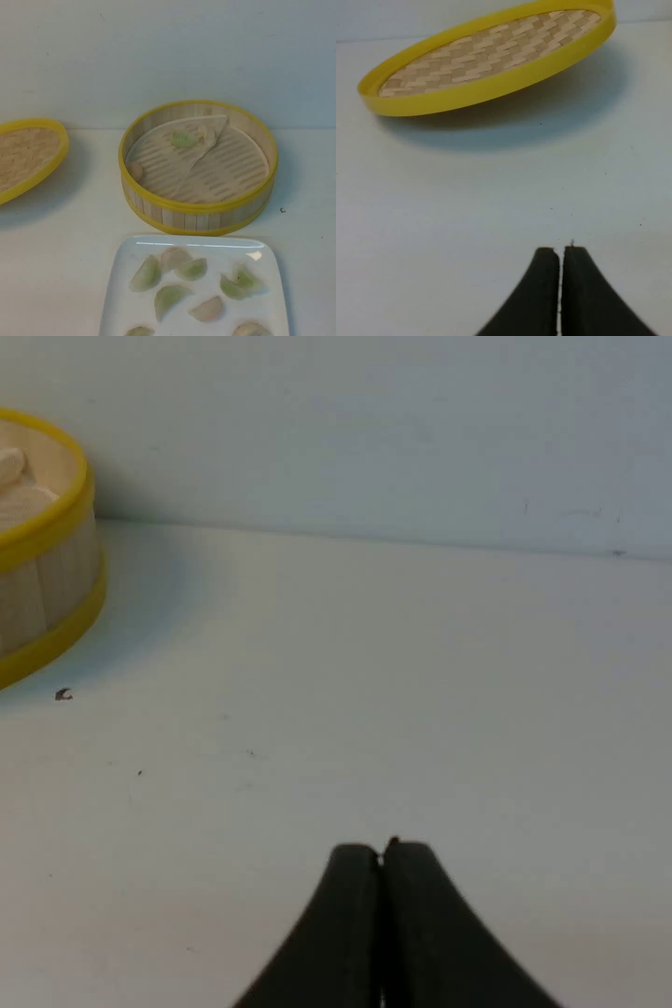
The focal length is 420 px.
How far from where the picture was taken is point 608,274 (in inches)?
10.48

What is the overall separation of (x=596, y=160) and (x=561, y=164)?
0.030m

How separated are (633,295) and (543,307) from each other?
19.2cm

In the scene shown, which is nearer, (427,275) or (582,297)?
(582,297)

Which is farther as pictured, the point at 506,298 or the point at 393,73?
the point at 393,73

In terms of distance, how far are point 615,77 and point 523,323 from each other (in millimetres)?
409

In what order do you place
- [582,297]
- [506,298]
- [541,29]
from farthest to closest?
1. [541,29]
2. [506,298]
3. [582,297]

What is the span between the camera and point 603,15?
398 mm

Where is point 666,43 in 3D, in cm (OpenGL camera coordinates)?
(19.6, 15.1, -49.6)

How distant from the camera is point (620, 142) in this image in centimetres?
36.5

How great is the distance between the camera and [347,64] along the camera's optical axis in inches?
20.82

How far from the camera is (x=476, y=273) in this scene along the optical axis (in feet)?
0.917

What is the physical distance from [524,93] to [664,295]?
0.843ft

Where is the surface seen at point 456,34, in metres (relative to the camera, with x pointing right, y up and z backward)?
(-0.056, 0.162, -0.525)

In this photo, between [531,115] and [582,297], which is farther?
[531,115]

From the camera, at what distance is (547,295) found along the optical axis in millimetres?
87

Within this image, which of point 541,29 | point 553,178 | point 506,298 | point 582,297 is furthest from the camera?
point 541,29

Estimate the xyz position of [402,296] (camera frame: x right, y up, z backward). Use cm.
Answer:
(-6.3, -8.1, -27.3)

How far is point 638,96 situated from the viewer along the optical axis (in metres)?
0.416

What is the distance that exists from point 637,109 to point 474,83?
17.2 centimetres

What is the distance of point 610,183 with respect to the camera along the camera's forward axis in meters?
0.328

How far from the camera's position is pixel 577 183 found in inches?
13.08

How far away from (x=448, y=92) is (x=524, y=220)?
0.111 meters
